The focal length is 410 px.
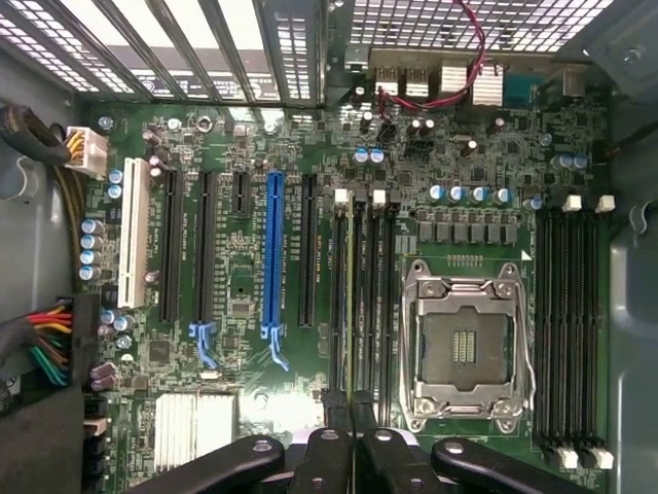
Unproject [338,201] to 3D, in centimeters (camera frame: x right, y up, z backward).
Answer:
(0.6, 2.9, -23.2)

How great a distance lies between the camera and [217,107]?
252mm

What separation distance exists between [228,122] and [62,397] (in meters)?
0.177

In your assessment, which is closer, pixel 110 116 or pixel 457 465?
pixel 457 465

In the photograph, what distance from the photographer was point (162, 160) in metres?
0.248

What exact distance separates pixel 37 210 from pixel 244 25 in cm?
15.1

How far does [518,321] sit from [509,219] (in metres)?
0.063

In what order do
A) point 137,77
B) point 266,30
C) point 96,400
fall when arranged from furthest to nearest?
point 96,400, point 137,77, point 266,30

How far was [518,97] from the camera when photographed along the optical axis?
0.252m

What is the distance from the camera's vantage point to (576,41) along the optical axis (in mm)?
207

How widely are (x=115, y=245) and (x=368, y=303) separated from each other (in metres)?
0.159

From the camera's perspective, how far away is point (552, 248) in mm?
251

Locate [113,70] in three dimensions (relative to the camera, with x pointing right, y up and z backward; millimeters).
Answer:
(-114, 96, -212)

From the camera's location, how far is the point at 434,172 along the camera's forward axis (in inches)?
9.97

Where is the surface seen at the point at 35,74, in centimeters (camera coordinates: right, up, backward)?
(-15.5, 9.4, -21.2)

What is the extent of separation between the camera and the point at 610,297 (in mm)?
253

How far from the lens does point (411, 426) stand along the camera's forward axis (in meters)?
0.246

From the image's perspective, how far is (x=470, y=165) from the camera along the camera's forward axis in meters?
0.254

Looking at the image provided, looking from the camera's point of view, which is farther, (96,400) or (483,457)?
(96,400)

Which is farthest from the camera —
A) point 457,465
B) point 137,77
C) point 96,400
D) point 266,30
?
point 96,400

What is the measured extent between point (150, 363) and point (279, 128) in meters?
0.165

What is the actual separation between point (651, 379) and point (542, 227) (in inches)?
3.98

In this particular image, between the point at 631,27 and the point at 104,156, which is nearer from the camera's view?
the point at 631,27
